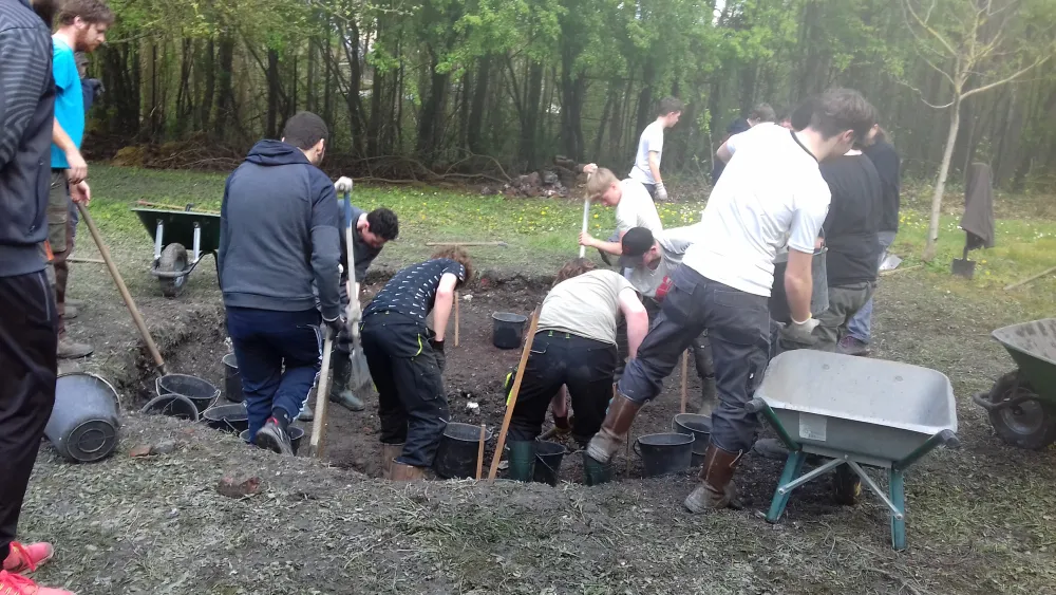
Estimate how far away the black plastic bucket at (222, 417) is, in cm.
475.0
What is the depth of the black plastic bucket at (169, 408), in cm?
475.4
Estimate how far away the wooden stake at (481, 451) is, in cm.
428.5
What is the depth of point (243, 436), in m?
4.402
